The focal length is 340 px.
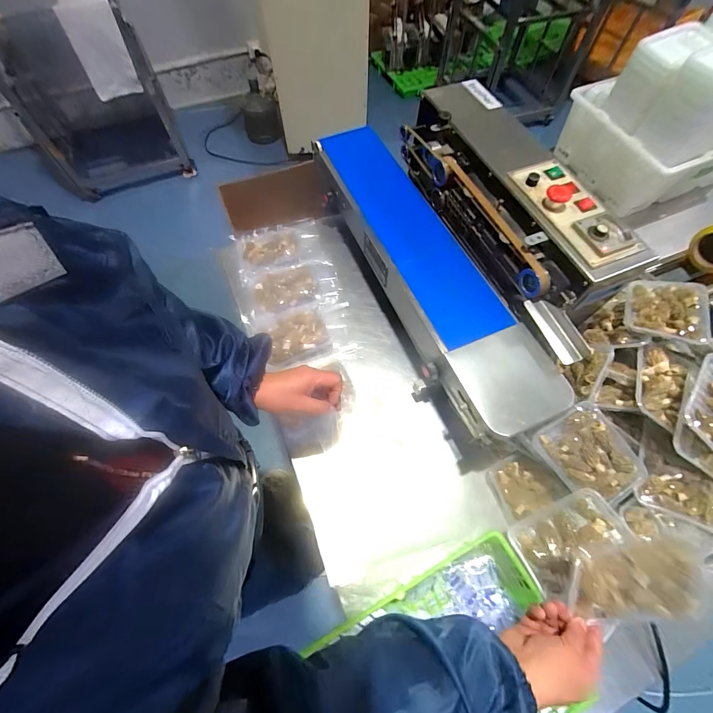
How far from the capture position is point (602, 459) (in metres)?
0.544

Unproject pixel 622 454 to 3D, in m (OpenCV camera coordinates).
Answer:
(0.428, 0.158, 0.547)

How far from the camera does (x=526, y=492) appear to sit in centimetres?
60.8

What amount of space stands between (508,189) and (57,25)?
248.3 cm

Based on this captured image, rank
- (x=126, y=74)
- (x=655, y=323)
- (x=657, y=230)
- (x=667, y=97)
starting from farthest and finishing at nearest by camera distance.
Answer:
(x=126, y=74) > (x=657, y=230) > (x=667, y=97) > (x=655, y=323)

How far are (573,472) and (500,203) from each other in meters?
0.470

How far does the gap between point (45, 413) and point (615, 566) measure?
556 millimetres

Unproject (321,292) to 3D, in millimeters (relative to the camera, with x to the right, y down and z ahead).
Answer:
(-80, -146, 775)

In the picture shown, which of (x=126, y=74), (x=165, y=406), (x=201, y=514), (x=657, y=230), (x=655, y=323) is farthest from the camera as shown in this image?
(x=126, y=74)

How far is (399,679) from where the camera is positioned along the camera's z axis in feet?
0.978

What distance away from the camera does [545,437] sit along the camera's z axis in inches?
21.93

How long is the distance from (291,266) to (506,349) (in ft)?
1.665

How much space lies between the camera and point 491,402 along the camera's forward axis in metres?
0.531

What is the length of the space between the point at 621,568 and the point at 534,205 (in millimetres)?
545

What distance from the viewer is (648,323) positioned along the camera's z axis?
1.889ft

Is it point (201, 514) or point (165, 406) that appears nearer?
point (165, 406)

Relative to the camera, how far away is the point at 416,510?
61.7 centimetres

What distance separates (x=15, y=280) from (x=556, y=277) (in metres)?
0.623

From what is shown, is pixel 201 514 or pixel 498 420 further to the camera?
pixel 498 420

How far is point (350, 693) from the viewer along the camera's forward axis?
27.9 centimetres

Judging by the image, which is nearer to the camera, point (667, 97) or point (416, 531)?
point (416, 531)

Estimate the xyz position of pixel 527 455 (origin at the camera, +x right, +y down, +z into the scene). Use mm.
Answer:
(313, 182, 625)

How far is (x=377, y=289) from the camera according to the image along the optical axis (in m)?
0.874
